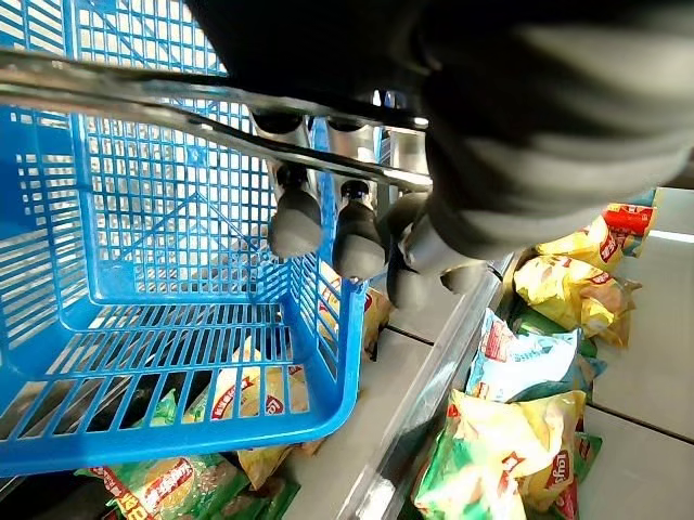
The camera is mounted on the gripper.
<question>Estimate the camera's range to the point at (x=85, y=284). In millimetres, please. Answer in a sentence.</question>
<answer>Looking through the camera, the point at (x=85, y=284) is about 353 mm away.</answer>
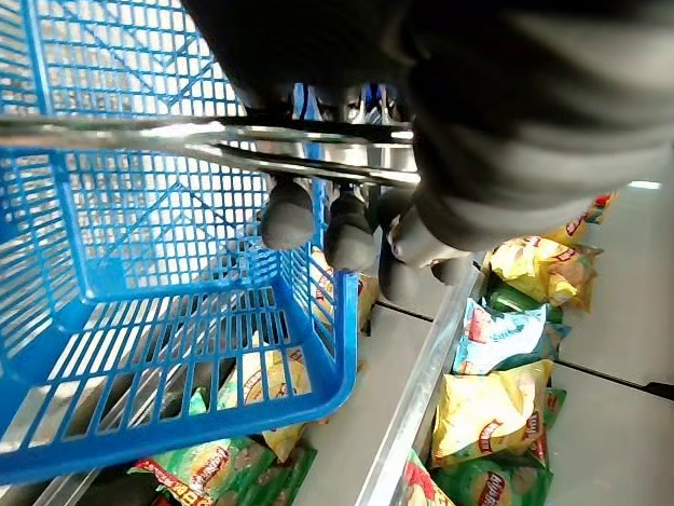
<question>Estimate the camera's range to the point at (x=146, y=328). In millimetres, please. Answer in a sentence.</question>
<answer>Looking through the camera, the point at (x=146, y=328) is about 361 mm away.</answer>
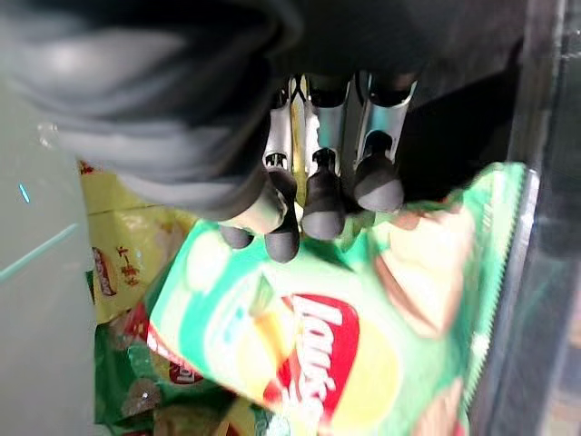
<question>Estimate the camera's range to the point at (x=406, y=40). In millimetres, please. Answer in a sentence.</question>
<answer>Looking through the camera, the point at (x=406, y=40) is about 72 mm away.</answer>
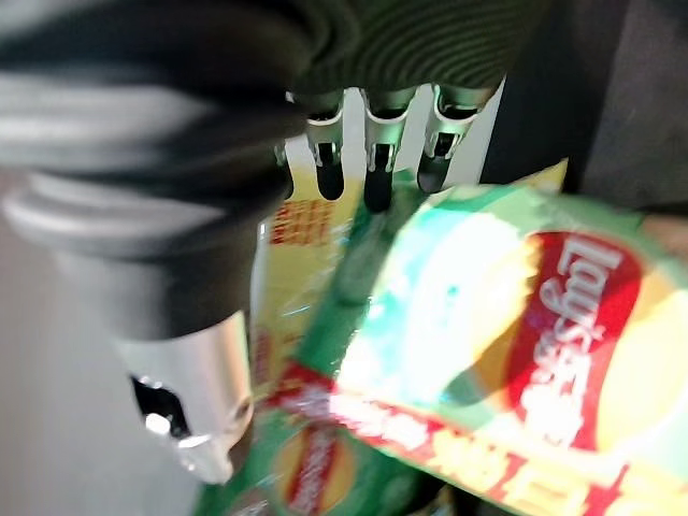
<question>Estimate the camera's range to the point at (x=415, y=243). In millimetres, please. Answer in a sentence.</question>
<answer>Looking through the camera, the point at (x=415, y=243) is about 145 mm away.</answer>
